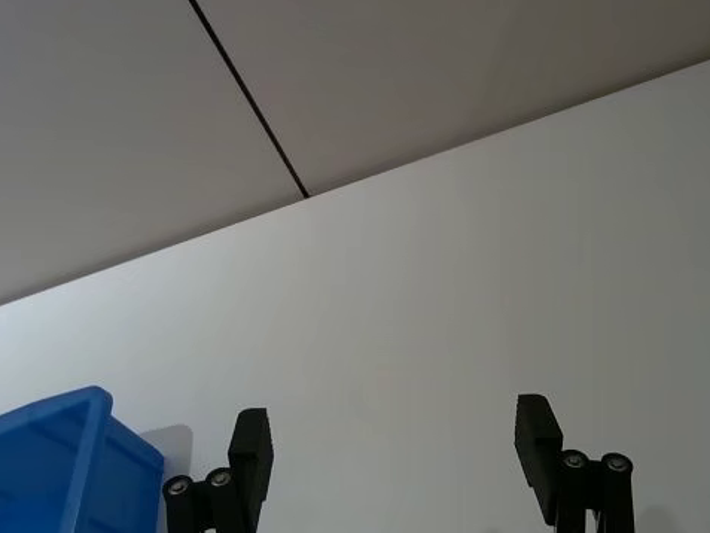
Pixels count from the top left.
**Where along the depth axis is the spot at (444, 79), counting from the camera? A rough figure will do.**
450 mm

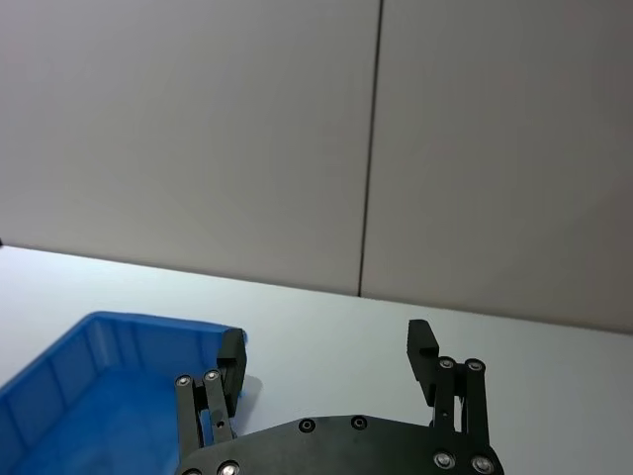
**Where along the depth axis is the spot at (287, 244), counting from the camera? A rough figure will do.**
594 mm

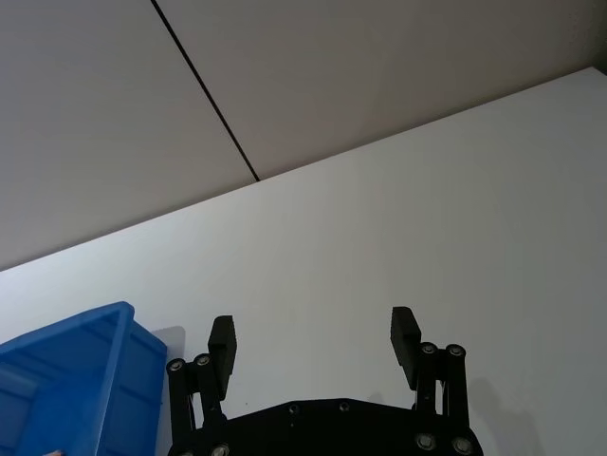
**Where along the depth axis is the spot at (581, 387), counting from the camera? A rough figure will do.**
237 mm

